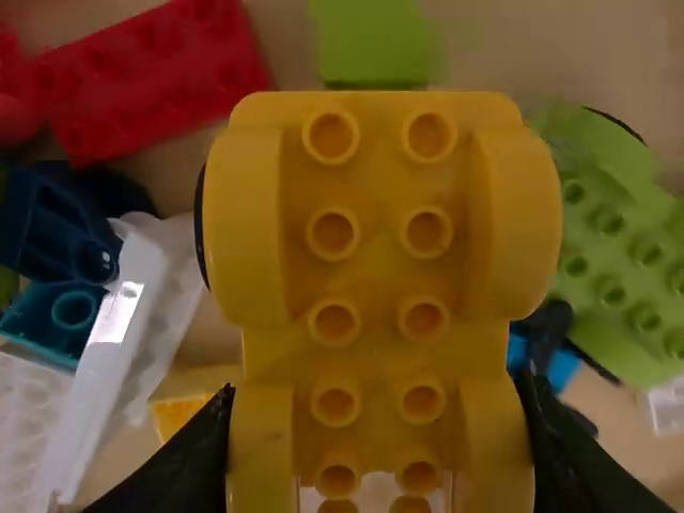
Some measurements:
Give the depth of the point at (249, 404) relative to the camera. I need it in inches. Approx. 3.0 in.
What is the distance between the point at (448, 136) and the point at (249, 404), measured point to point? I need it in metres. Approx. 0.058 m.
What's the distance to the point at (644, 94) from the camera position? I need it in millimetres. Approx. 138 mm.
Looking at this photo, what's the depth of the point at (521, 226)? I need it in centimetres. Approx. 6.4 cm.
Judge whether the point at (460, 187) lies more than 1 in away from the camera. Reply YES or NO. YES.
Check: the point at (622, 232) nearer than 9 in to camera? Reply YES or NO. YES.
